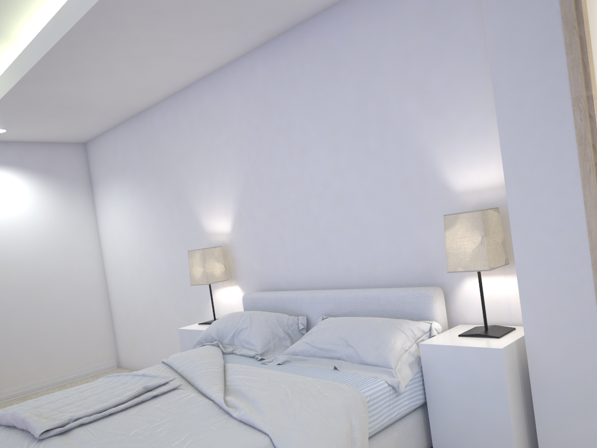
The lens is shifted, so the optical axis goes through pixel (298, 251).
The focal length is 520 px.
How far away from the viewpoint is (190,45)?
335cm

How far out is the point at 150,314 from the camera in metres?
5.10

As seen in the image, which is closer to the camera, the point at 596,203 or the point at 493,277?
the point at 596,203

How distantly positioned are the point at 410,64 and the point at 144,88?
7.52 feet

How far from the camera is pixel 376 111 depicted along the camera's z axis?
2.93 meters

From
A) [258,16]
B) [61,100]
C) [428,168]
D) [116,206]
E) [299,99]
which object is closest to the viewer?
[428,168]

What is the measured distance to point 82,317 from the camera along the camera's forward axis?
551 cm

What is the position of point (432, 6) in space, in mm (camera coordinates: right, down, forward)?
(677, -1240, 2614)

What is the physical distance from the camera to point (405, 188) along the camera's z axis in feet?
9.38

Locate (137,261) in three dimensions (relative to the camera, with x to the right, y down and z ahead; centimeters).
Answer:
(-160, 9, 515)

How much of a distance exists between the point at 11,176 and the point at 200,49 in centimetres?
283

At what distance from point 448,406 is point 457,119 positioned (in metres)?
1.40

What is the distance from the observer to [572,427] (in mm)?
2097

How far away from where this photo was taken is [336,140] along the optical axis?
125 inches

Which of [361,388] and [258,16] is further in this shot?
[258,16]

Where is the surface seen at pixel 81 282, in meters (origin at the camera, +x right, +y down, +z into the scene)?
(-2.32, 0.33, 5.53)

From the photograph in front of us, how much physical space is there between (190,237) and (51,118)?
1637 millimetres

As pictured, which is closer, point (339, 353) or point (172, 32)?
point (339, 353)

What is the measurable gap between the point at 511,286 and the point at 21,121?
4.19 metres

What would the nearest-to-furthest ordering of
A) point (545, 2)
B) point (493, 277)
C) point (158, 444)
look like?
1. point (158, 444)
2. point (545, 2)
3. point (493, 277)

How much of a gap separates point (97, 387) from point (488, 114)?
2.41 meters

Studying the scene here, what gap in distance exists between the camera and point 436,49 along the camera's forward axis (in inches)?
103

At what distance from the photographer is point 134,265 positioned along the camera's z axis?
5214 millimetres
